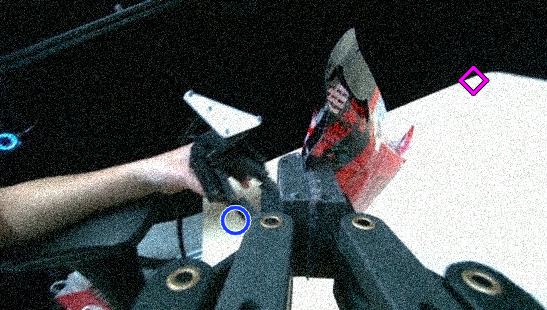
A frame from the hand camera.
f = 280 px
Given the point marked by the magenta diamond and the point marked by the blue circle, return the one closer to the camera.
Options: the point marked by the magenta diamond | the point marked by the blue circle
the point marked by the blue circle
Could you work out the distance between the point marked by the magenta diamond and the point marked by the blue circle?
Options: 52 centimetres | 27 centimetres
52 centimetres
